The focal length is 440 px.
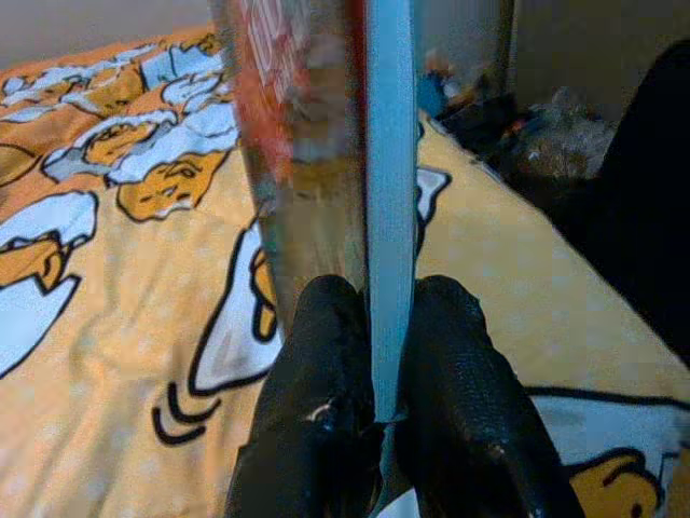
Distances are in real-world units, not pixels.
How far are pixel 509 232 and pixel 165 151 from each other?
42.6 cm

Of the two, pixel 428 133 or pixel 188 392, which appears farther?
pixel 428 133

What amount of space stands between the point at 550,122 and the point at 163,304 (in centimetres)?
110.0

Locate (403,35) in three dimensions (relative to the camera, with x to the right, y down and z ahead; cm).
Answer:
(0.9, -3.3, 6.4)

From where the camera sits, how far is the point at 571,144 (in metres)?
1.02

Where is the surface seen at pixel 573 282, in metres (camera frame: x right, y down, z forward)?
(0.158, 0.017, 0.302)

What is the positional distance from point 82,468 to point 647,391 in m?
0.33

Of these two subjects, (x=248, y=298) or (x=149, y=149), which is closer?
(x=248, y=298)

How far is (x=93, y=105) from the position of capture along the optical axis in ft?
2.43

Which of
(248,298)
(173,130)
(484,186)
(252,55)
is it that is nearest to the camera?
(252,55)

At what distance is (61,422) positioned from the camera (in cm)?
26.6

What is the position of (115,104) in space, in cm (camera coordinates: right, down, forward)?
(-39.5, -26.5, 75.4)

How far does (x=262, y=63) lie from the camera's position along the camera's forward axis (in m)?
0.15

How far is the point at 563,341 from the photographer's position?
27.1 centimetres

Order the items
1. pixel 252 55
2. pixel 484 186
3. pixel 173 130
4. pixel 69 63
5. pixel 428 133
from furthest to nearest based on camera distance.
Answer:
1. pixel 69 63
2. pixel 173 130
3. pixel 428 133
4. pixel 484 186
5. pixel 252 55

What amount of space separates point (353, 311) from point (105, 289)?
34.1 cm

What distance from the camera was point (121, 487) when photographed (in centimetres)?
24.2

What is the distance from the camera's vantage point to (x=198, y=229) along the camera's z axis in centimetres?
39.1

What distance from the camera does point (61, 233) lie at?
434 millimetres

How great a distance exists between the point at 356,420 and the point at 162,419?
0.24 meters

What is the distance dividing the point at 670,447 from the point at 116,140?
69.8 cm

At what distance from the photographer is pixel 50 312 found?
0.35 meters

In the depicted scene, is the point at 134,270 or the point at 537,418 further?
the point at 134,270
